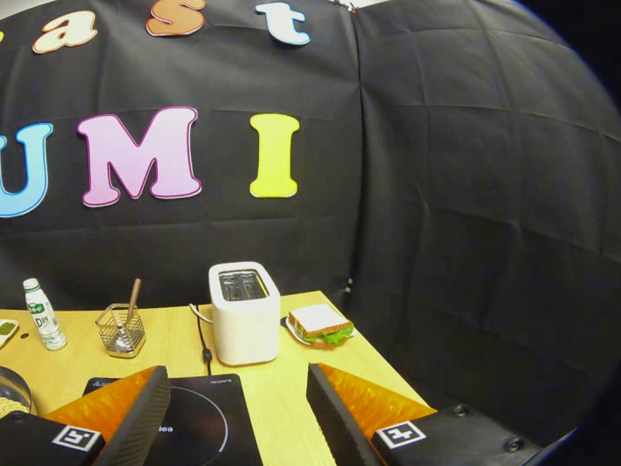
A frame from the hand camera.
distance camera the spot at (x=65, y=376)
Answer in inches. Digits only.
13.0
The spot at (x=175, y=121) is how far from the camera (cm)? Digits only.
72.2
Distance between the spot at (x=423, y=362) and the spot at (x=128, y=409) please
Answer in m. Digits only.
1.107
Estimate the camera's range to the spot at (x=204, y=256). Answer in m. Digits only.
0.860
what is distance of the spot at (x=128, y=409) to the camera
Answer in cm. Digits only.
7.2
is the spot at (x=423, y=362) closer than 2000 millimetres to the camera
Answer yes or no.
Yes
